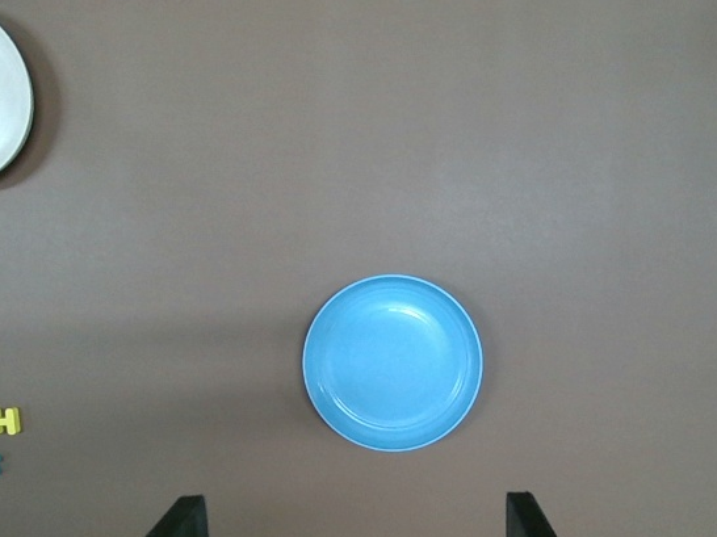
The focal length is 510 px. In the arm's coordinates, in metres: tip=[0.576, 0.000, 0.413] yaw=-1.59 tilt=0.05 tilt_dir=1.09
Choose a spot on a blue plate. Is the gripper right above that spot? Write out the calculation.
Blue plate: pixel (393, 347)
Spot straight below the gripper: (393, 334)
Offset right in the picture ~ -0.001 m
Offset up in the picture ~ -0.015 m
Picture right, in the arm's axes = (cos(yaw), sin(yaw)) = (cos(-1.59), sin(-1.59)) = (-0.019, -1.000)
Picture up, in the arm's axes = (-sin(yaw), cos(yaw)) = (1.000, -0.019)
Move = offset right * picture right + offset up * picture up = -0.001 * (-0.019, -1.000) + (-0.015) * (1.000, -0.019) = (-0.015, 0.001) m
Target = tip + move = (0.576, 0.000) + (-0.015, 0.001) = (0.561, 0.001) m
Length of the move = sqrt((-0.015)**2 + 0.001**2) = 0.015 m
Lined up (within 0.02 m)? 0.015 < 0.02, so yes
